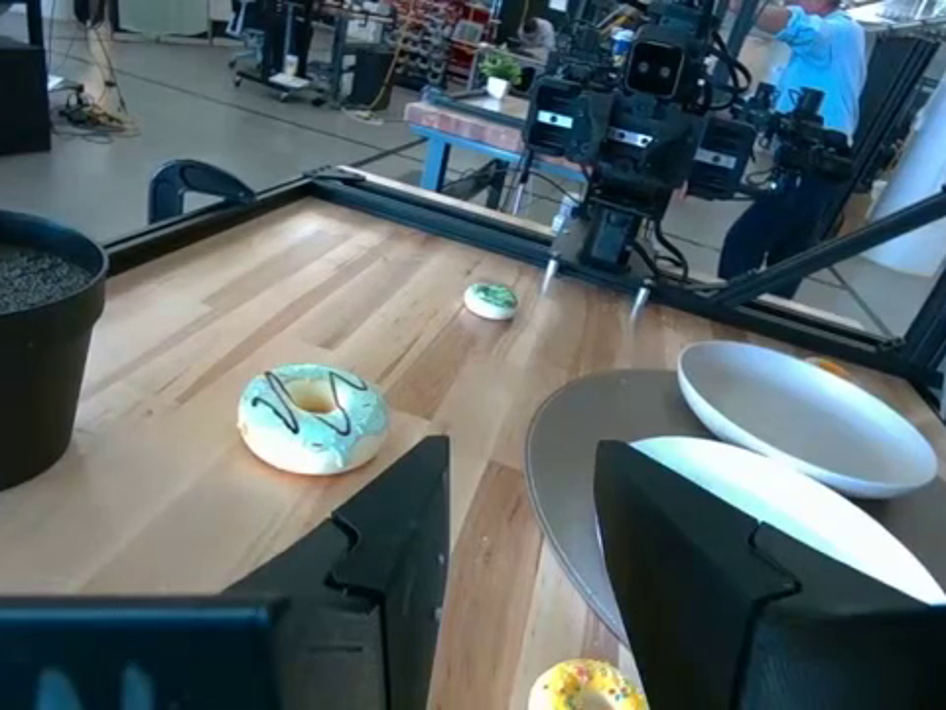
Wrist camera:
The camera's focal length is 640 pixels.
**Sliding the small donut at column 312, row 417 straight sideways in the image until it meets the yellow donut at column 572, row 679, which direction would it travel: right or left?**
right

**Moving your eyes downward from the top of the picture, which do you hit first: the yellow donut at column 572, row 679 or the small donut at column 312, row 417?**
the small donut

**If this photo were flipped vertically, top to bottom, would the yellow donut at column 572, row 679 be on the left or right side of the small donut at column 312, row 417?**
right

